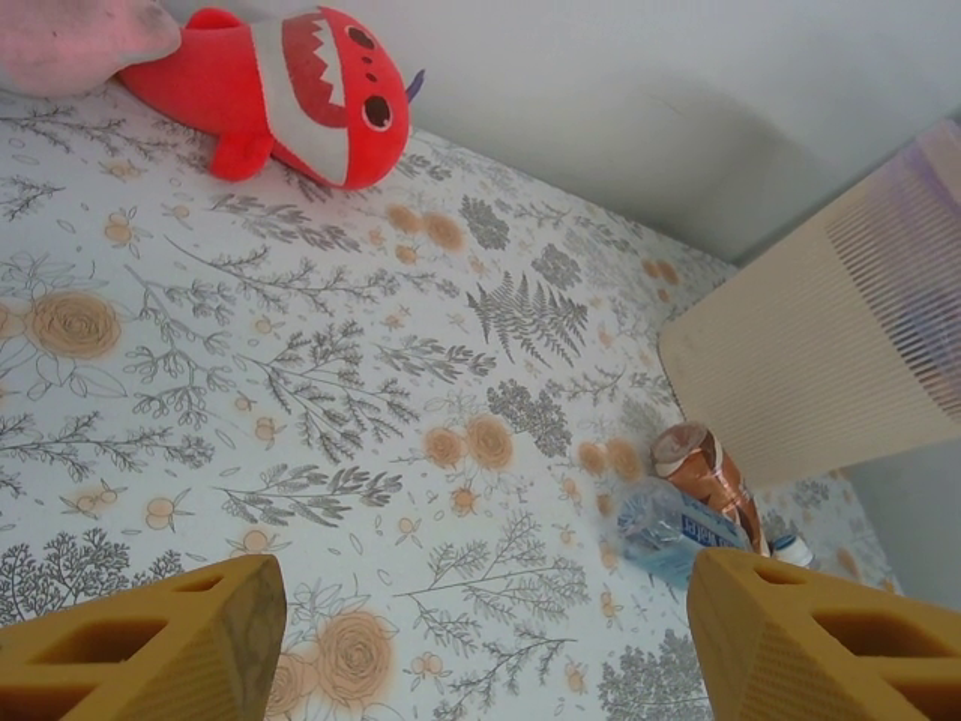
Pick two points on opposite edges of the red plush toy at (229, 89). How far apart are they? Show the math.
True size ≈ 18.4 cm
Endpoints: (121, 82), (407, 103)
Apparent size = √((407 - 121)² + (103 - 82)²) = 287 px
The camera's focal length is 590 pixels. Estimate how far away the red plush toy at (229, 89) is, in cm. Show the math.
Distance = focal length · true size / apparent size = 590 · 18.4 / 287 = 37.8 cm
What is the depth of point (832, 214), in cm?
51.4
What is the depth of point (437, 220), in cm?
51.8
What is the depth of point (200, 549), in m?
0.284
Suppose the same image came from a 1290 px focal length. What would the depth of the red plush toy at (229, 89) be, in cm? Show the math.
Distance = focal length · true size / apparent size = 1290 · 18.4 / 287 = 82.7 cm
